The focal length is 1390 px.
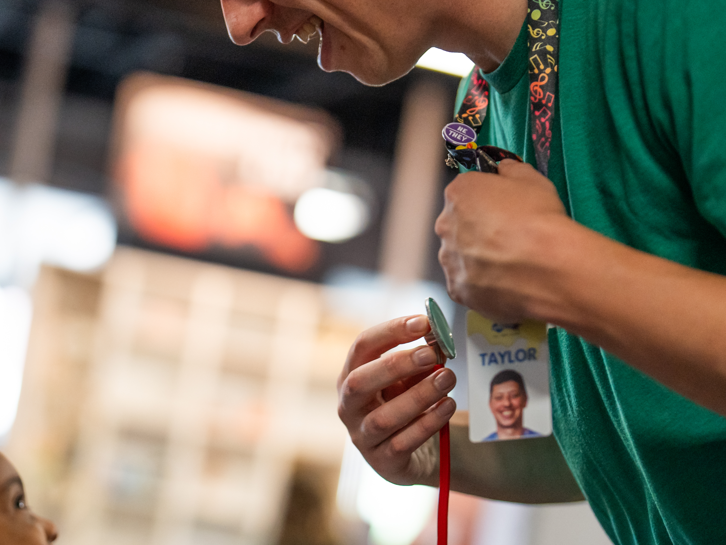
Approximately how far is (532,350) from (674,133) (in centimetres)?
22

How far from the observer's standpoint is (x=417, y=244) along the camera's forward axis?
831 cm

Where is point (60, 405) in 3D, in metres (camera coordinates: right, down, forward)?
(-1.94, 0.85, 8.75)

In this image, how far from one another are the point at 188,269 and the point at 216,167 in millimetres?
1486

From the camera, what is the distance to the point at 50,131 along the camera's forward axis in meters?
10.4

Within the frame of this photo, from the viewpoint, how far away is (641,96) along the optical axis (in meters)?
0.95

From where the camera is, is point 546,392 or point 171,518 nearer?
point 546,392

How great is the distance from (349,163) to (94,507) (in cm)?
419

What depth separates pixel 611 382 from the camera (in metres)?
1.02

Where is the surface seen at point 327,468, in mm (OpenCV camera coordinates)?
(-199, 1102, 7784)

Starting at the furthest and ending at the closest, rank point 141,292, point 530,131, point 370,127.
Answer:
point 370,127, point 141,292, point 530,131

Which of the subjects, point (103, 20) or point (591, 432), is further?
point (103, 20)

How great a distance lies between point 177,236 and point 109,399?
1564 millimetres

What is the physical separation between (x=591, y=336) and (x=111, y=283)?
820 cm

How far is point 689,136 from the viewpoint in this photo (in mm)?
913

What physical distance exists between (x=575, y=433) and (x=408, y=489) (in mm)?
6555

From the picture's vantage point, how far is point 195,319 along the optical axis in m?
8.99

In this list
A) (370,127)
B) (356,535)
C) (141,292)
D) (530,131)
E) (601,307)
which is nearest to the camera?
(601,307)

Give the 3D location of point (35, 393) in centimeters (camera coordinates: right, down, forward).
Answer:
(-205, 76, 855)

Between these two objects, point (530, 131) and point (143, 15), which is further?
point (143, 15)

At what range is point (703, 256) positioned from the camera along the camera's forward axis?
0.97m

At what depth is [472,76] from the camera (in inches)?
47.7

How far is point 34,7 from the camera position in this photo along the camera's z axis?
9.46 m
